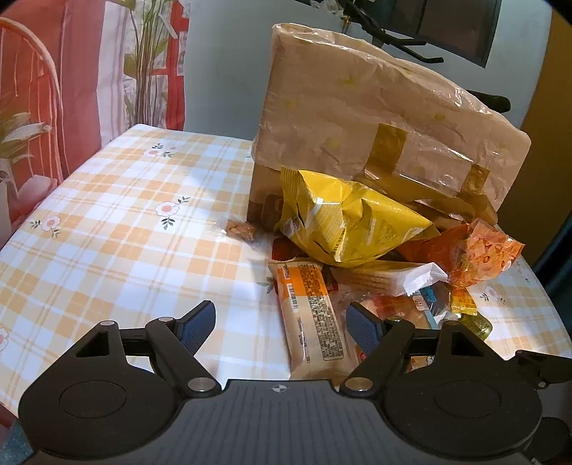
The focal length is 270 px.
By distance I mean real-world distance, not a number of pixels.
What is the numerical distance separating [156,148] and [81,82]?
20.5 centimetres

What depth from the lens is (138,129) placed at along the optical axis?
0.49 metres

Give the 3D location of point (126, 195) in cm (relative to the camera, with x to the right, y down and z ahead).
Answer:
(-20.5, -6.3, 31.1)

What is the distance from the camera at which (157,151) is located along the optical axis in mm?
417

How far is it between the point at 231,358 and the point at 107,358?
0.14m

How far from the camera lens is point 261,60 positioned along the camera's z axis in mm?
1101

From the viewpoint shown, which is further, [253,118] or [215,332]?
[253,118]

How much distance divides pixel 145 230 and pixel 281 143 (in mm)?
176

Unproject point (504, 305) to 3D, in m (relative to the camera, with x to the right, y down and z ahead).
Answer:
(0.338, 0.094, 0.289)

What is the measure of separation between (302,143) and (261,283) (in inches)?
5.42

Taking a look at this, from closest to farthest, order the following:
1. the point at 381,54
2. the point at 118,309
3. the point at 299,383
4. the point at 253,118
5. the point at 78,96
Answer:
the point at 299,383, the point at 381,54, the point at 118,309, the point at 78,96, the point at 253,118

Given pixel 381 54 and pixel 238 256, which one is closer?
pixel 381 54

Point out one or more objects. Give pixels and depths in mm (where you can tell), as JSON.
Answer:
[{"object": "small brown wrapped snack", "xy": [241, 229], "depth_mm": 292}, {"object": "orange wire chair", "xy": [28, 72]}, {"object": "checked tablecloth", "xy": [125, 233], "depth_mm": 264}, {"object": "long beige bar packet", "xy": [311, 322], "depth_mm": 200}, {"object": "beige tote bag", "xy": [375, 118], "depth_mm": 206}]

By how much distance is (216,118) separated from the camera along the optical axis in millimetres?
1158

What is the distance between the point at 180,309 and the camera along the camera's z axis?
0.21m

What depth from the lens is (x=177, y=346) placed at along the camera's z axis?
0.252 ft

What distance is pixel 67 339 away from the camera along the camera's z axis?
162 mm

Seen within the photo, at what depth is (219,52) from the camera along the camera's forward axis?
0.92 meters
